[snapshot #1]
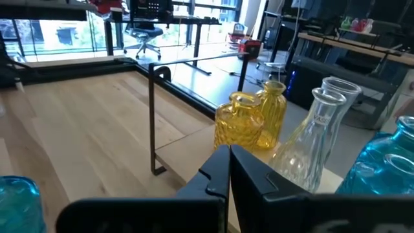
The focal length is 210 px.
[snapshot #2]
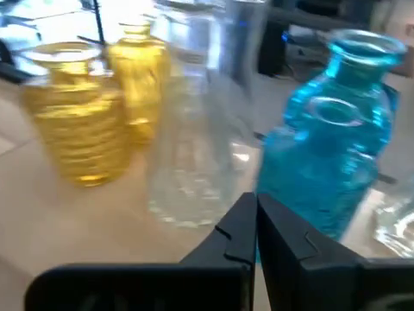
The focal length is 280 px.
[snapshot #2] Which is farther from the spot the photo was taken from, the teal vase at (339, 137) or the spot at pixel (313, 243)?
teal vase at (339, 137)
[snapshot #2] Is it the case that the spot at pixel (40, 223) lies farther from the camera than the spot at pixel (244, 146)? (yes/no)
no
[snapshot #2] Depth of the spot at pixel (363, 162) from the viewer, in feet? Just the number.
0.5
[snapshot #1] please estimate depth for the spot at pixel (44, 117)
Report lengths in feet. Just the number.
1.4
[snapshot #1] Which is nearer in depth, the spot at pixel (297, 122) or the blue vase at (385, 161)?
blue vase at (385, 161)
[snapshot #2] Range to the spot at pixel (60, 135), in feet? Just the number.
0.7
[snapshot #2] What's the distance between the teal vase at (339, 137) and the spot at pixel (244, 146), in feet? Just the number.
0.5
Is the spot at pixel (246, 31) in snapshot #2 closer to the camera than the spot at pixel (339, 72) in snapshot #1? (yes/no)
yes
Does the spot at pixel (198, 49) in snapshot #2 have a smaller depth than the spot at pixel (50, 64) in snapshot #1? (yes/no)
yes
